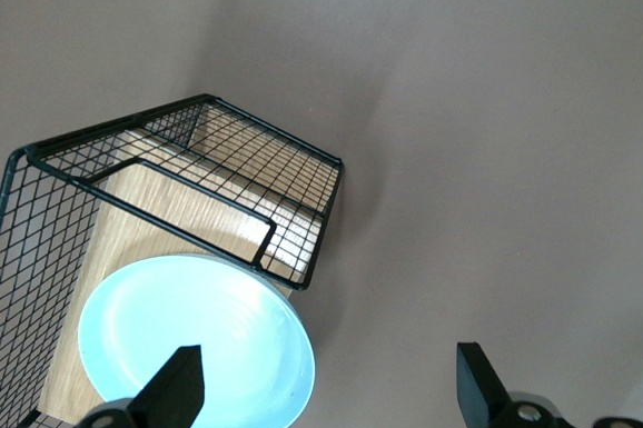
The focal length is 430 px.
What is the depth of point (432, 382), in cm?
55.5
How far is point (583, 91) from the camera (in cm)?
41.9
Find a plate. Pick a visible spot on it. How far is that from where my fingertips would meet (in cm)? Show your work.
Where the fingertips would meet: pixel (330, 351), depth ≈ 16.4 cm
Plate: pixel (164, 304), depth ≈ 33.3 cm
Ahead = object depth − fingertip depth = 33.3 − 16.4 = 16.9 cm
Right of the fingertips ≈ -14.1 cm
Down from the fingertips ≈ 2.5 cm
Straight-line distance = √(ahead² + right² + down²) = √(16.9² + (-14.1)² + 2.5²) = 22.2 cm
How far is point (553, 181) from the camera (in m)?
0.452
